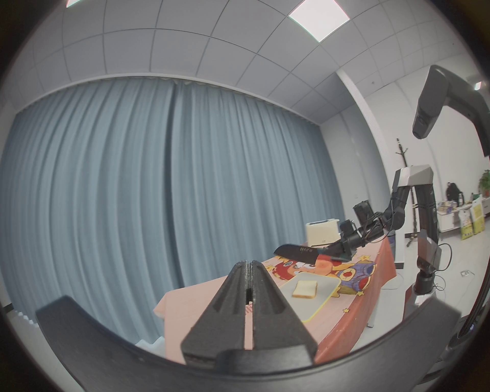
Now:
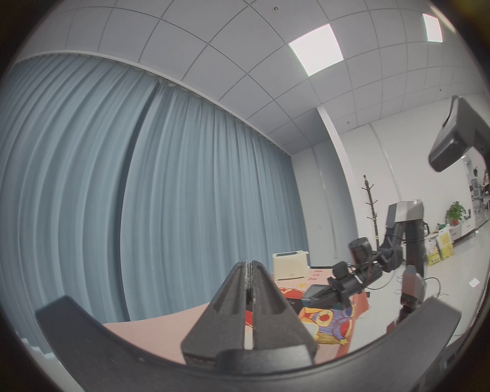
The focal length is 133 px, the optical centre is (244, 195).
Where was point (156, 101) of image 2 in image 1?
[178, 101]
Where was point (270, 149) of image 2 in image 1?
[296, 122]
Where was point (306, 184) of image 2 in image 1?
[339, 154]
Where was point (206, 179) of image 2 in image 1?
[239, 162]
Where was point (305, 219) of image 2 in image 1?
[341, 190]
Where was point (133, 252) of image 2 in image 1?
[186, 233]
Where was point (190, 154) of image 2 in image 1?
[220, 142]
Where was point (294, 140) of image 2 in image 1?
[320, 109]
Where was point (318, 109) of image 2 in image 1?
[337, 73]
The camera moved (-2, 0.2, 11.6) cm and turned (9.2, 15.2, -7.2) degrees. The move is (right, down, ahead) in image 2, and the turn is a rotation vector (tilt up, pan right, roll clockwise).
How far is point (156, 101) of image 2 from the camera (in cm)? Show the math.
In image 1: (178, 101)
Lens distortion: too large to triangulate
Depth ≈ 103.4 cm
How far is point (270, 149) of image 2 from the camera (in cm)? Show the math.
In image 1: (296, 122)
Lens distortion: too large to triangulate
Depth ≈ 261.2 cm
